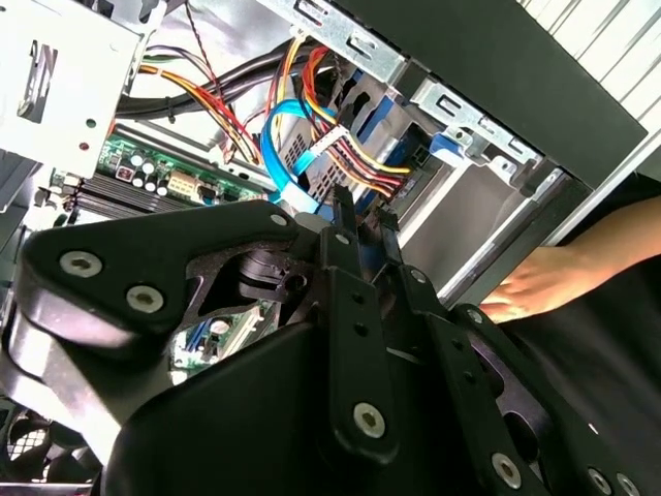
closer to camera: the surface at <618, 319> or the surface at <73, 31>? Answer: The surface at <73, 31>.
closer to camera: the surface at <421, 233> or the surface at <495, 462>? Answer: The surface at <495, 462>.
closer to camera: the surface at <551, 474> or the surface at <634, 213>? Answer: The surface at <551, 474>.
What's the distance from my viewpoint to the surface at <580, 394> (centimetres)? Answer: 61.8 centimetres.
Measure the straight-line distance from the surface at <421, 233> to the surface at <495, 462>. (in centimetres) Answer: 25.5 centimetres.
